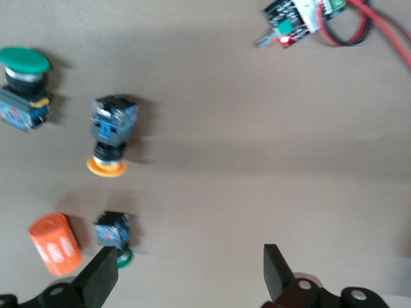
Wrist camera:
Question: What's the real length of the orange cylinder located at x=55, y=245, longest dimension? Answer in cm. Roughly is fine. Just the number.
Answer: 9

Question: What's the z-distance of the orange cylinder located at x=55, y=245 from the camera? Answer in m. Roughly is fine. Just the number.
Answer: 0.34

